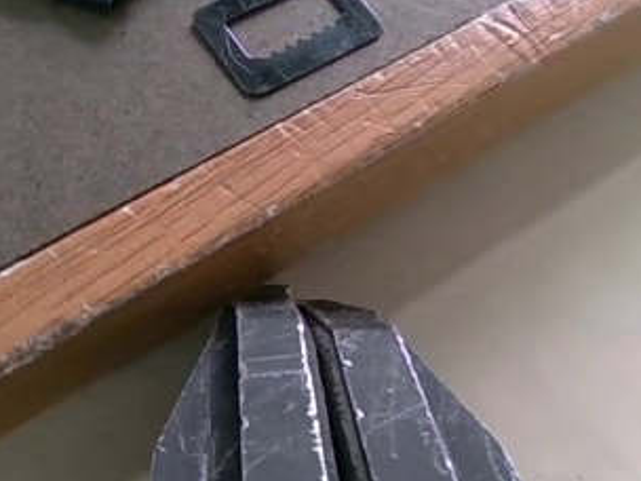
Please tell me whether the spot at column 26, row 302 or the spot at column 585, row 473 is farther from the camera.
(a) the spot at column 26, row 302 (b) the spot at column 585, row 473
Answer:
b
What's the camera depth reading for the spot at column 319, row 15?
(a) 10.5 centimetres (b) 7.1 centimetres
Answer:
a
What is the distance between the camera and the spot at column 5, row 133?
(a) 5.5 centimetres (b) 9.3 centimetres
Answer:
b
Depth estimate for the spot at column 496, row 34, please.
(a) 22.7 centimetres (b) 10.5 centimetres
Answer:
b
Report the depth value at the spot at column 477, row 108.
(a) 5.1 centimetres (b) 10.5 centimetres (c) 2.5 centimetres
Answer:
b
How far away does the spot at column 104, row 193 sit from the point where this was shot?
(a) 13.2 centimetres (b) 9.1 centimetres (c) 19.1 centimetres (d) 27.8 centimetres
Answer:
b
